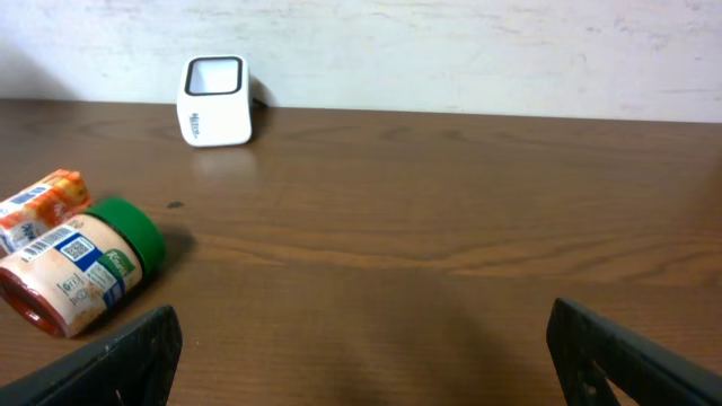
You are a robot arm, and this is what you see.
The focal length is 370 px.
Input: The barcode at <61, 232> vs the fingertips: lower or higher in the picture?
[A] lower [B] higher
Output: [B]
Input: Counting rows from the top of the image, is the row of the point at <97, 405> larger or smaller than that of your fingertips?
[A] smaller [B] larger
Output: [B]
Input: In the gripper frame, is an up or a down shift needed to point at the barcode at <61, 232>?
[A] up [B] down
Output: [B]
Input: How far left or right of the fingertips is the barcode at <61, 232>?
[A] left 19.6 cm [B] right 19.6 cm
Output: [A]
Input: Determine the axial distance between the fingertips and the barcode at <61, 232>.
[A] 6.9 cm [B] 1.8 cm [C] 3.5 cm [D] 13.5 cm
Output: [D]
